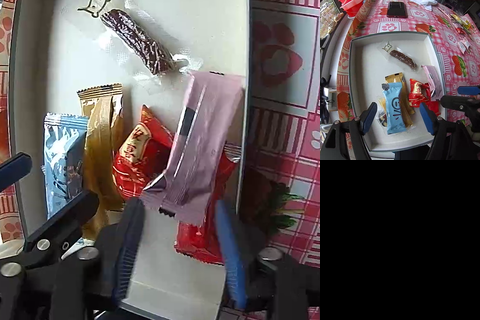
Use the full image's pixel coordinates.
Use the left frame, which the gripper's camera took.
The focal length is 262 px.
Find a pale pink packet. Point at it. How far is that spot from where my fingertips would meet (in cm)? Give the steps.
Where the fingertips would meet: at (181, 208), depth ~ 12.9 cm
Pale pink packet: at (202, 139), depth ~ 13.9 cm
Ahead = object depth - fingertip depth = 13.9 - 12.9 = 1.0 cm
Right of the fingertips ~ 1.1 cm
Down from the fingertips ~ -3.5 cm
Total distance = sqrt(ahead**2 + right**2 + down**2) = sqrt(1.0**2 + 1.1**2 + (-3.5)**2) = 3.8 cm
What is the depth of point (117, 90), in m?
0.186
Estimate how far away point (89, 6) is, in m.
0.178
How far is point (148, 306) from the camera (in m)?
0.190
